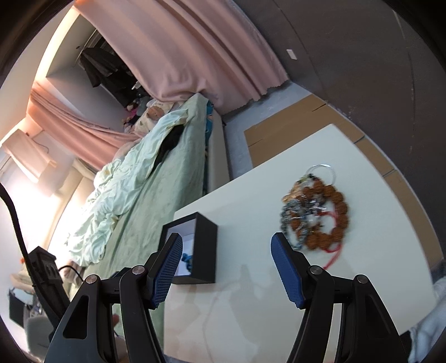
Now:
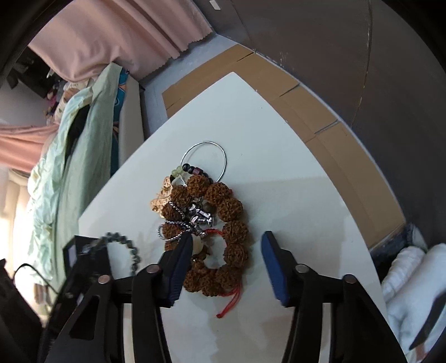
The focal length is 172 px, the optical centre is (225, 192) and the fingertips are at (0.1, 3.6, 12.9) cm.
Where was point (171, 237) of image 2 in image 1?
[297, 217]
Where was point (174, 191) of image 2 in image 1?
[303, 190]
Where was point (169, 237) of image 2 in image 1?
[295, 217]
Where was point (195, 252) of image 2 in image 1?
[312, 225]
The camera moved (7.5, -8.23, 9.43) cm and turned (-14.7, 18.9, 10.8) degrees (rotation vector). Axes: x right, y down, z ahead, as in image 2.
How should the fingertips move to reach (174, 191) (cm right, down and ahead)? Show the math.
Match in image 1: (303, 190)
Lens distortion: too large to triangulate
Estimated depth ≈ 14.2 cm
Right of the camera = (x − centre x) × depth / focal length = (174 − 225) × 14.2 / 172 = -4.2 cm
Down from the camera = (y − centre y) × depth / focal length = (191 − 192) × 14.2 / 172 = -0.1 cm
Offset = (right, down, depth) − fingertips = (-4.2, -0.1, 14.2) − (0.1, 3.6, 12.9) = (-4.3, -3.7, 1.3) cm
Is that point where the fingertips would close? no
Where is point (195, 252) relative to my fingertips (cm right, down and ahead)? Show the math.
Match in image 1: (312, 225)
Lens distortion: large, but it has little effect on this depth
With the camera's turn undone = (312, 225) rotated by (14.7, -18.9, -10.8) degrees = (249, 169)
Parallax in y = 169 − 252 = -83 px
Pixels from centre = 169 − 192 = -23 px
Depth = (focal length × move down − pixels from centre × move ahead) / parallax = (172 × (-8.23) − (-23) × 9.43) / (-83) = (-1415.56 − (-216.89)) / (-83) = -1198.67 / (-83) = 14.4 cm
Right of the camera ≈ -2.7 cm
Down from the camera ≈ 5.4 cm
Offset = (right, down, depth) − fingertips = (-2.7, 5.4, 14.4) − (0.1, 3.6, 12.9) = (-2.8, 1.8, 1.5) cm
Is that point where the fingertips would close? no
